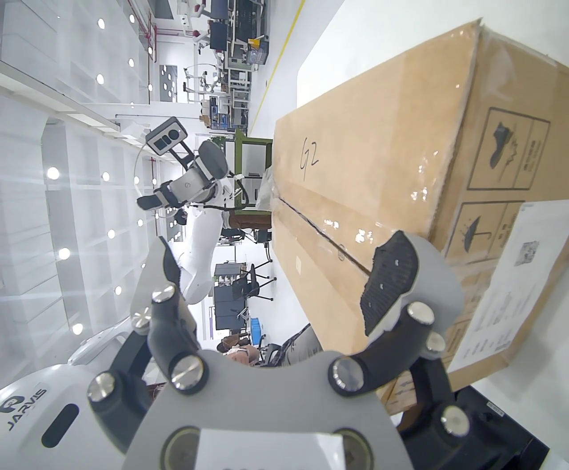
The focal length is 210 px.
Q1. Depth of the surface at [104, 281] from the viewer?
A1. 4.96 metres.

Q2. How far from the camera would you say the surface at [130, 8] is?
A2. 4.98 metres.

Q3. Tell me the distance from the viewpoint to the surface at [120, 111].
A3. 5.20 metres.

